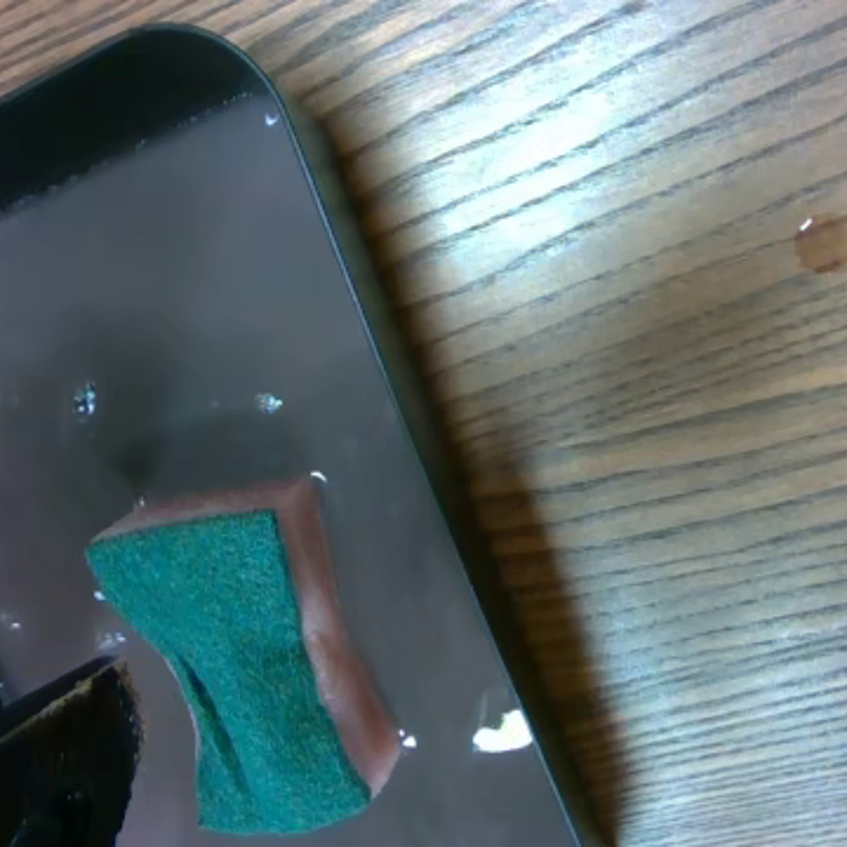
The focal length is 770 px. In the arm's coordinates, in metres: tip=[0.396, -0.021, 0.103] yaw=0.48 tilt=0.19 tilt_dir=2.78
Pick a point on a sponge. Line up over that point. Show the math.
Sponge: pixel (212, 563)
Where the gripper would land: (557, 439)
Error right in the image ≈ -0.084 m
Error up in the image ≈ -0.029 m
Image right, in the arm's axes = (cos(yaw), sin(yaw)) = (cos(0.48), sin(0.48)) = (0.887, 0.462)
Image up, in the arm's axes = (-sin(yaw), cos(yaw)) = (-0.462, 0.887)
Move = error right × image right + error up × image up = -0.084 × (0.887, 0.462) + (-0.029) × (-0.462, 0.887) = (-0.061, -0.065) m
New position = tip + move = (0.396, -0.021) + (-0.061, -0.065) = (0.335, -0.086) m
Length of the move = √((-0.061)² + (-0.065)²) = 0.089 m
Lined up before the move (within 0.02 m)? 0.089 ≥ 0.02, so no
